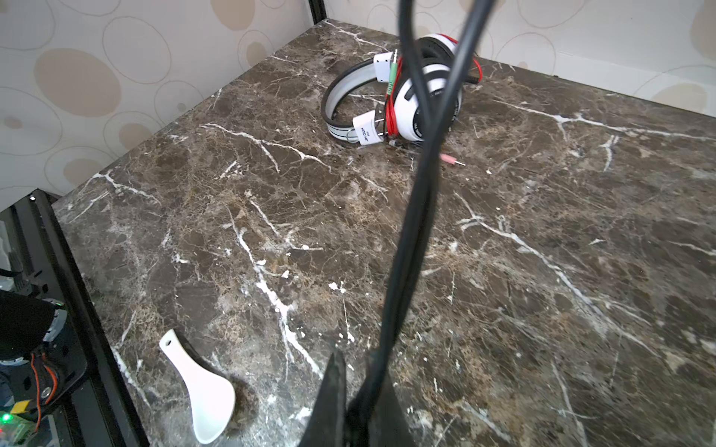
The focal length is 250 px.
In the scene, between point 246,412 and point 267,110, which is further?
point 267,110

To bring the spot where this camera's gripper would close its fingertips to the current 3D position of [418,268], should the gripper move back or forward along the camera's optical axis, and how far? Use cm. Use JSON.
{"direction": "back", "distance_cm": 2.6}

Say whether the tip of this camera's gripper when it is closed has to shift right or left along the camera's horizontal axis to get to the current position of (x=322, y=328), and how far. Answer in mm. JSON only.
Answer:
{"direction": "left", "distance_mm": 36}

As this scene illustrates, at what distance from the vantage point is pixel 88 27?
16.66 inches

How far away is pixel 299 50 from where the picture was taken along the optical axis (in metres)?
0.599

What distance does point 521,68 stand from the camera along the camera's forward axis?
17.50 inches

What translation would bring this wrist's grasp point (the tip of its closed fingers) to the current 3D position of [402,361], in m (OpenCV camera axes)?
(0.044, 0.078, 0.149)

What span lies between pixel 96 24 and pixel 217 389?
0.591 metres

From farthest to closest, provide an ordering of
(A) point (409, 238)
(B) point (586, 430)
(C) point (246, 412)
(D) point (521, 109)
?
(D) point (521, 109) > (C) point (246, 412) > (B) point (586, 430) > (A) point (409, 238)

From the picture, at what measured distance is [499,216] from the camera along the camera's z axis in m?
0.307

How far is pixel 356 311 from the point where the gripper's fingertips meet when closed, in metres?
0.185

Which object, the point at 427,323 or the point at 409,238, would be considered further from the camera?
the point at 427,323

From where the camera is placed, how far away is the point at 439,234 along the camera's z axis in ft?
1.003

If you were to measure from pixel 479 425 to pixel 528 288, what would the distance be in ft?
0.431

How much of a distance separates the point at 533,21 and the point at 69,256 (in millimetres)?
823

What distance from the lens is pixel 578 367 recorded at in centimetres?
22.2

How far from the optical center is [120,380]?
27.6 cm

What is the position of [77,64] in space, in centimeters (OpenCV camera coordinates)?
(-48.3, -25.2, 43.3)

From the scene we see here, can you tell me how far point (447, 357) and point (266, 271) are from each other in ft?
0.729

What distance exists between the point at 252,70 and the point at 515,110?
0.550m

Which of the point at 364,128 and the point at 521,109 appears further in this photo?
the point at 521,109

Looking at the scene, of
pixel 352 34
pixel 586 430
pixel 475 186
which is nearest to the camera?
pixel 586 430

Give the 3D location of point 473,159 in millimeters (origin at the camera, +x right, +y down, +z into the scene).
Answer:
(164, -80, 356)

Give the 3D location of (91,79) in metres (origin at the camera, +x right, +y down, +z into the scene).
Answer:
(-0.480, -0.239, 0.453)

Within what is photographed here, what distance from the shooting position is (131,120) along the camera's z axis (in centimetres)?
52.0

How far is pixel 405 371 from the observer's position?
0.239 metres

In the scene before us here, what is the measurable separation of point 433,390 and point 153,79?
705 mm
